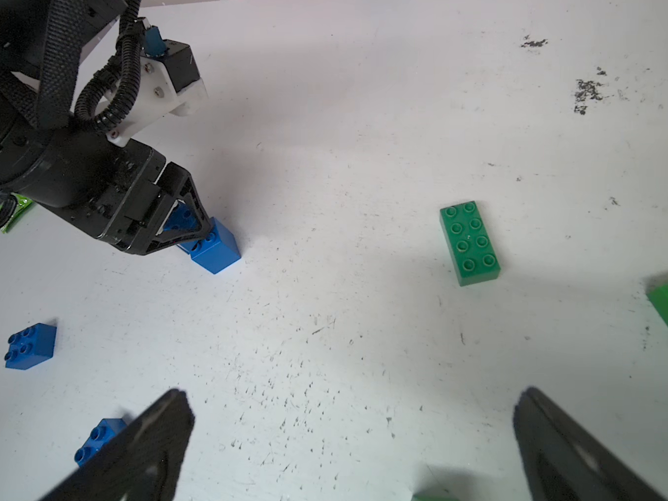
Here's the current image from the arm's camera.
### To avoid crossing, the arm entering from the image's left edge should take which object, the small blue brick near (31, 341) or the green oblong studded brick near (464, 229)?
the small blue brick

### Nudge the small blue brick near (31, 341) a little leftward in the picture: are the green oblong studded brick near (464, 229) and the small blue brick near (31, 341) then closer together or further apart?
further apart

